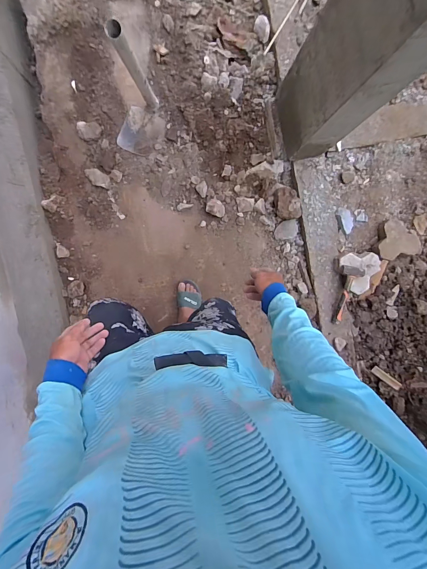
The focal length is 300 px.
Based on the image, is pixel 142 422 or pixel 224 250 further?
pixel 224 250

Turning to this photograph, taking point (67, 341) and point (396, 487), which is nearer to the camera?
point (396, 487)

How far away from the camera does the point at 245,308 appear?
147.3 centimetres

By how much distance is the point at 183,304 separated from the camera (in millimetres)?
1384

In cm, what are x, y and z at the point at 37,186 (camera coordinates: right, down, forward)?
(-75.2, -42.0, 130.1)

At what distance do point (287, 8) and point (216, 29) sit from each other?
1.139 ft

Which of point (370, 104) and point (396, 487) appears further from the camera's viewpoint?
point (370, 104)

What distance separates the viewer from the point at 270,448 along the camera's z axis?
25.1cm

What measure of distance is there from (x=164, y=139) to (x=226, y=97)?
33.1 centimetres

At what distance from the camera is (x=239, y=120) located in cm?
135.1

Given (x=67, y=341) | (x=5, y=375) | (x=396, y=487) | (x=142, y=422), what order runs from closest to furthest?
(x=396, y=487) → (x=142, y=422) → (x=67, y=341) → (x=5, y=375)

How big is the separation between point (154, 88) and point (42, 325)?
1166mm

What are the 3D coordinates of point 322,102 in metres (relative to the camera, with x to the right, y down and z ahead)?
(0.374, -0.622, 1.042)

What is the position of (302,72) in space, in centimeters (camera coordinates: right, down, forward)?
(32.9, -78.2, 112.2)

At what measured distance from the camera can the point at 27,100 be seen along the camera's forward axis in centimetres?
140.6

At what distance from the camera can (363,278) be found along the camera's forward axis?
4.603ft

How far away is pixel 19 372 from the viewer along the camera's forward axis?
1220 millimetres

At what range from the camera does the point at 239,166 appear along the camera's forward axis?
4.607 feet

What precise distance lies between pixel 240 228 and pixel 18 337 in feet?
3.513

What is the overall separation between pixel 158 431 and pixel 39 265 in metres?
1.219

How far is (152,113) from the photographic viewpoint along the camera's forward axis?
1388 millimetres

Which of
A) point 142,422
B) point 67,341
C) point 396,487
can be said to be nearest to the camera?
point 396,487

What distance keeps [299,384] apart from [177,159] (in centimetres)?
121.5
